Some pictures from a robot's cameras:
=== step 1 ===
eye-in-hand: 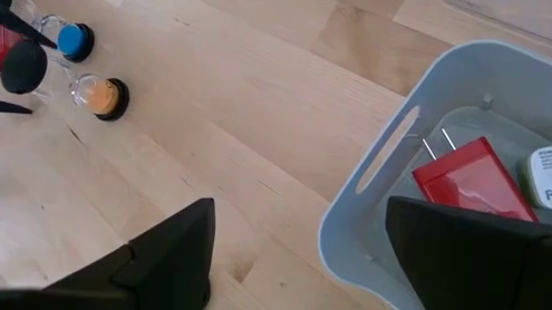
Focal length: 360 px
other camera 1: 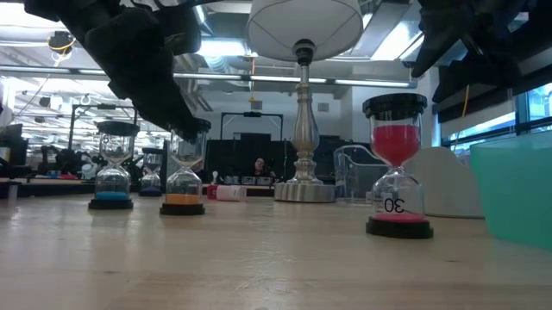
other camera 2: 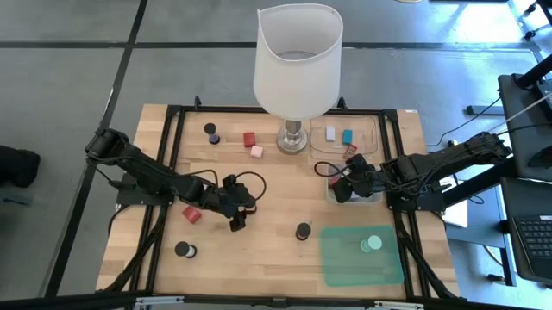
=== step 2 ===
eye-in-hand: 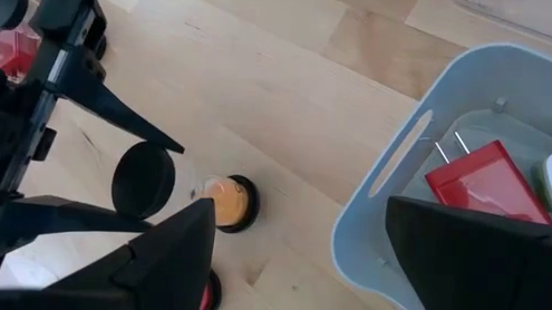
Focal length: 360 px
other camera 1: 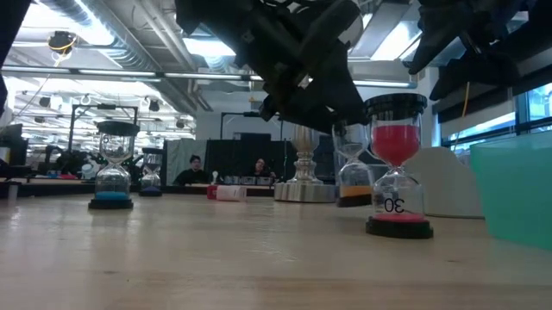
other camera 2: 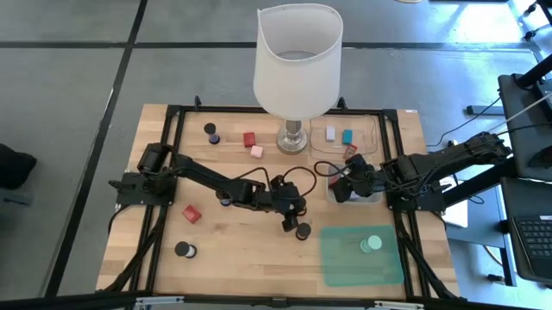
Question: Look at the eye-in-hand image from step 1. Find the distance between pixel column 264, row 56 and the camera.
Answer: 31.3 cm

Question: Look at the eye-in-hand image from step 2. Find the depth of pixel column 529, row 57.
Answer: 16.4 cm

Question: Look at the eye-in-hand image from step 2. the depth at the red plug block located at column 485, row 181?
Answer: 20.5 cm

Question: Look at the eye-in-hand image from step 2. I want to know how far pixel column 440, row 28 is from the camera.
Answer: 26.0 cm

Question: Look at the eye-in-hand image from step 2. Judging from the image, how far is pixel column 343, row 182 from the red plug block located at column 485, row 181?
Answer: 9.6 cm

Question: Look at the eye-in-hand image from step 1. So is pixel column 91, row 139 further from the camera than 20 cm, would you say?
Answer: Yep

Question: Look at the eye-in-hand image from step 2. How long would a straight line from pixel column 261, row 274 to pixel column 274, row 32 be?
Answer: 20.6 cm

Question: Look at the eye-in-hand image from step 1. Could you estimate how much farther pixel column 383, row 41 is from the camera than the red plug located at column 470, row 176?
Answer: 6.6 cm

